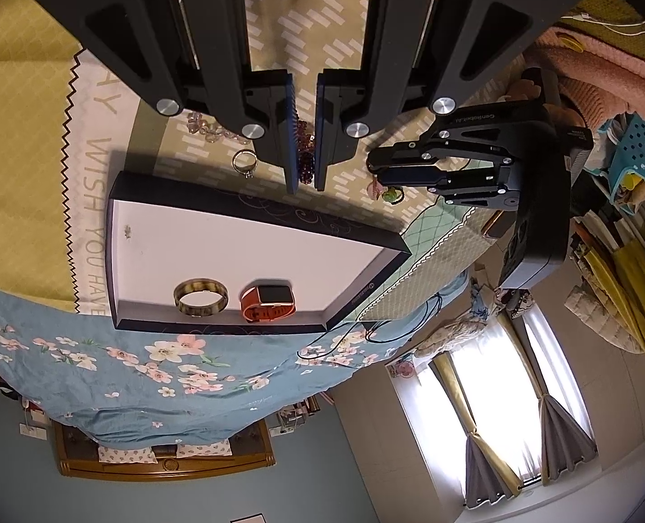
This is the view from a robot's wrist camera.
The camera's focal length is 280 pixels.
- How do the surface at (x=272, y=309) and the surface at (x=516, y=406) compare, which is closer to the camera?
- The surface at (x=272, y=309).
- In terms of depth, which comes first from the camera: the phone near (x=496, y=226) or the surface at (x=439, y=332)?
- The phone near (x=496, y=226).
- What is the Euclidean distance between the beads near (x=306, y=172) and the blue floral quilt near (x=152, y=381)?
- 831 mm.
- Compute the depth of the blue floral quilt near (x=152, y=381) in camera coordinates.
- 656 mm.
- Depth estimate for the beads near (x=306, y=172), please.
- 128 mm.
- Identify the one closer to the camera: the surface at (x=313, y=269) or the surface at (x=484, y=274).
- The surface at (x=313, y=269).
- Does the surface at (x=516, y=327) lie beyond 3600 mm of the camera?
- No.
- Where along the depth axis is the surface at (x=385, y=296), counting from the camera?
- 458 mm.
